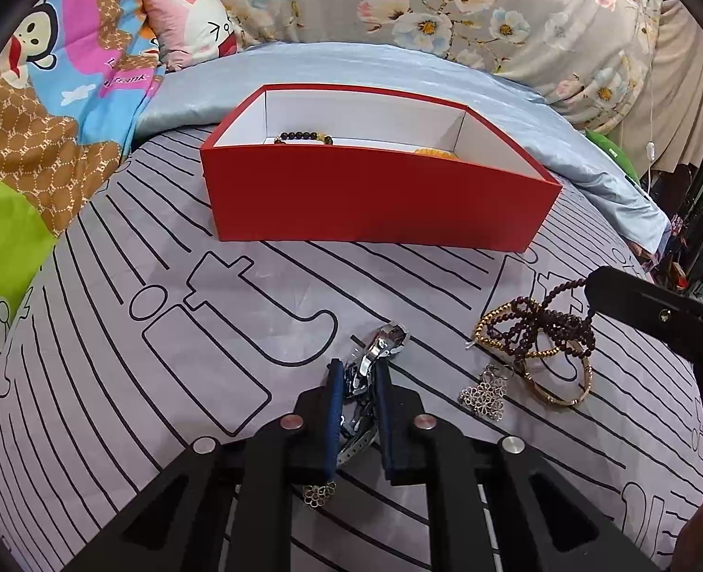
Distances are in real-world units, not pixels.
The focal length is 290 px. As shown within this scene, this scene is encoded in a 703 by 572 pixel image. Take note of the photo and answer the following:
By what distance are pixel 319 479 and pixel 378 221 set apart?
5.65 inches

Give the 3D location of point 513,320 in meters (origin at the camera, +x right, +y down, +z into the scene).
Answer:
(0.100, 0.021, 0.157)

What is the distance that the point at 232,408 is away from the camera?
11.1 cm

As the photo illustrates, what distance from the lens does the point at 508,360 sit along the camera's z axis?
0.461 feet

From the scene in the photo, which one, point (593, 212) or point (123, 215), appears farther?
point (593, 212)

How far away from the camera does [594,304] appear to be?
0.088 m

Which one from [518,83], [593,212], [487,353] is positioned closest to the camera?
[487,353]

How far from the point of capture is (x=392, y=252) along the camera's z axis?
0.181 metres

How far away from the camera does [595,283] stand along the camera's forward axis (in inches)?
3.43

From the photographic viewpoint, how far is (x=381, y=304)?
15.5 cm

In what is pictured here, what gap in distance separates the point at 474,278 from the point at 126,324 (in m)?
0.214

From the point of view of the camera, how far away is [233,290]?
0.492 feet

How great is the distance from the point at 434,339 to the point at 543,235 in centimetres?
17.1

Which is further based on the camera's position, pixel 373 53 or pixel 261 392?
pixel 373 53

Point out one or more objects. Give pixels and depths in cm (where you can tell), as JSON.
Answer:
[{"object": "gold bead bracelet", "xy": [480, 329]}, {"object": "bed sheet", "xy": [170, 362], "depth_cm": 11.8}, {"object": "silver filigree earring", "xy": [483, 395], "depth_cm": 12.6}, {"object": "dark purple bead necklace", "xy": [544, 325]}, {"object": "thin gold bangle", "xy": [563, 395]}, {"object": "silver link bracelet", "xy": [380, 346]}]

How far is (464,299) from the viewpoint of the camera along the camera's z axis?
0.535 ft

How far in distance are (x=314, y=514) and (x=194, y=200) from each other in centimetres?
22.4

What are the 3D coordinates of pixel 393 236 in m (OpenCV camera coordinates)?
(0.027, -0.032, 0.183)
